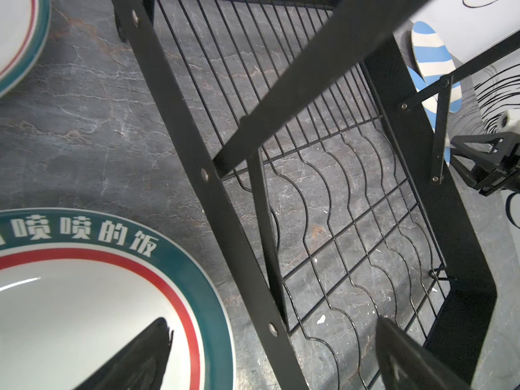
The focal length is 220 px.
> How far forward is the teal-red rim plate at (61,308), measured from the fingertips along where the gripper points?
Looks like 24 millimeters.
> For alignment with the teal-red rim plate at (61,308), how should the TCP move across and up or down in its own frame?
It's 122 millimeters left and 21 millimeters down in the gripper's frame.
